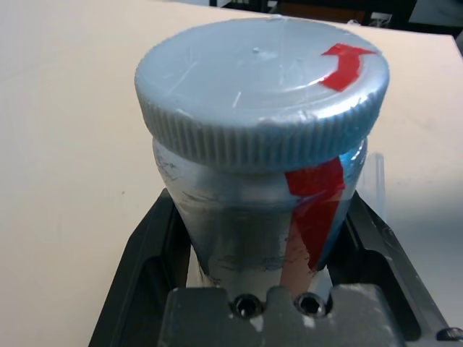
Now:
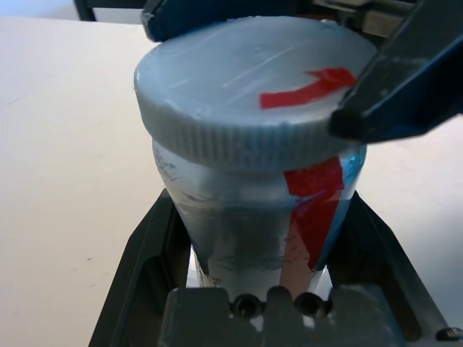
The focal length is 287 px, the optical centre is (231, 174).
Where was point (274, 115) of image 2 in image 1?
moved
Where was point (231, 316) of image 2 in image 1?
on the gripper
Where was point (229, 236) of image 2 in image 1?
on the gripper
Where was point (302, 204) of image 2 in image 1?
on the gripper
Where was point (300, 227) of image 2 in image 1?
on the gripper
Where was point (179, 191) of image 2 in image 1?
on the gripper
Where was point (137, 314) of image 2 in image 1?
on the gripper
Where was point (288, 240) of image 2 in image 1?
on the gripper
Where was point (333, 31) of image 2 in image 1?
moved
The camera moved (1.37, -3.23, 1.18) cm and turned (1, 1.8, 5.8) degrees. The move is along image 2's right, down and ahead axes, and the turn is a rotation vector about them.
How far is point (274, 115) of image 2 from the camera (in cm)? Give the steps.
Match in image 1: it moved, so can't triangulate
Estimated depth: about 5.2 cm
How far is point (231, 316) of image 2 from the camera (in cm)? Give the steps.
Match in image 1: it moves with the camera, so can't triangulate
Estimated depth: about 5.8 cm
